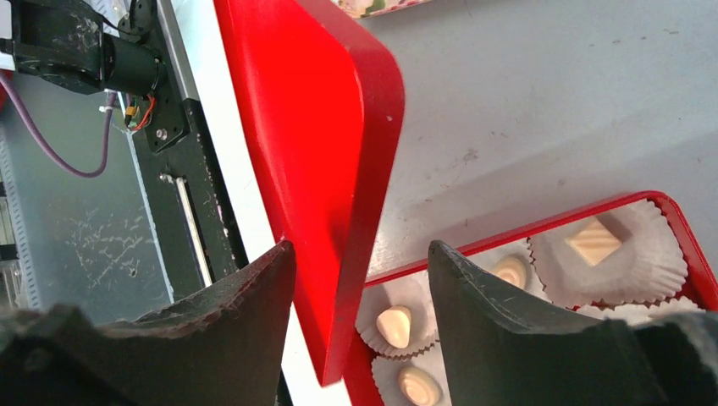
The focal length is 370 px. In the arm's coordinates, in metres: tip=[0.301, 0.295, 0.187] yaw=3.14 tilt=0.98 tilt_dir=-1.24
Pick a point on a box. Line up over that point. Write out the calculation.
Box: pixel (701, 285)
Going straight down, the gripper lands at: (360, 247)
Gap right in the image: about 0.155 m
Gap up in the image: about -0.034 m
Image right, in the arm's axes = (cos(yaw), sin(yaw)) = (cos(3.14), sin(3.14)) = (-1.000, 0.002)
Image up, in the arm's axes = (-sin(yaw), cos(yaw)) = (-0.002, -1.000)
Move = gap right * image right + gap up * image up = 0.155 * (-1.000, 0.002) + (-0.034) * (-0.002, -1.000) = (-0.155, 0.034) m
Goal = tip + move = (0.301, 0.295) + (-0.155, 0.034) = (0.146, 0.329) m
Length of the move = sqrt((-0.155)^2 + 0.034^2) = 0.159 m
Lined up to begin with (within 0.02 m)? 0.159 >= 0.02, so no
